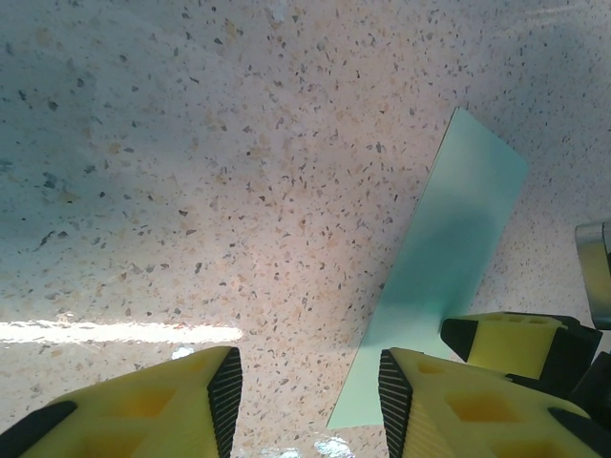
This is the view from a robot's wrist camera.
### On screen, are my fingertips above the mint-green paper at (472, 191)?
no

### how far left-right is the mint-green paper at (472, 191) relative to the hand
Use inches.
3.9 inches to the right

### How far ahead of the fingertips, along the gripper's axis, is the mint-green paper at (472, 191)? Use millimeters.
147 millimeters

